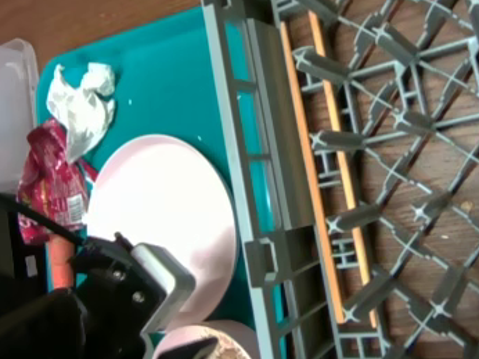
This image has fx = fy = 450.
Straight-line range from the fingertips to the white tissue located at (80, 110): forty-four centimetres.
